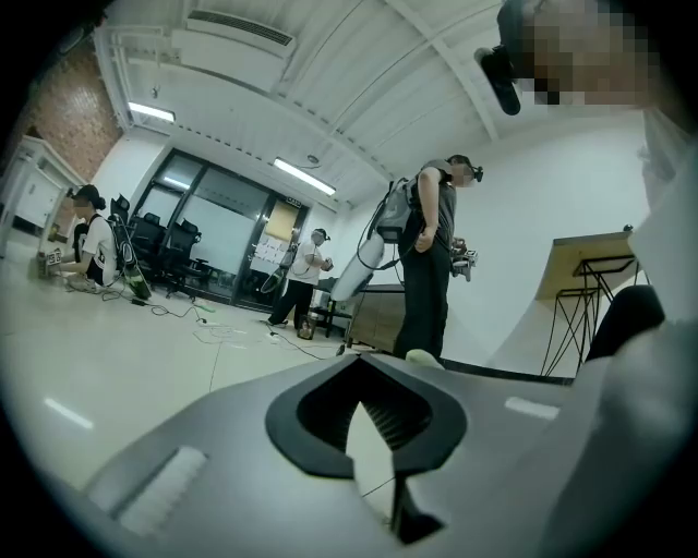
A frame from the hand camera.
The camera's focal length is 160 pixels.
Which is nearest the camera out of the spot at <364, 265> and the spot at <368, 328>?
The spot at <364, 265> is closer to the camera.

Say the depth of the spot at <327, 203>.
It's roughly 359cm from the lens.

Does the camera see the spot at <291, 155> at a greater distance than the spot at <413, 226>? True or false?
true

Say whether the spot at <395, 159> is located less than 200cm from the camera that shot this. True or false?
false

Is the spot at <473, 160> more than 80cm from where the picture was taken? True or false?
true

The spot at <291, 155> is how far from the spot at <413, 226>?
About 305cm.

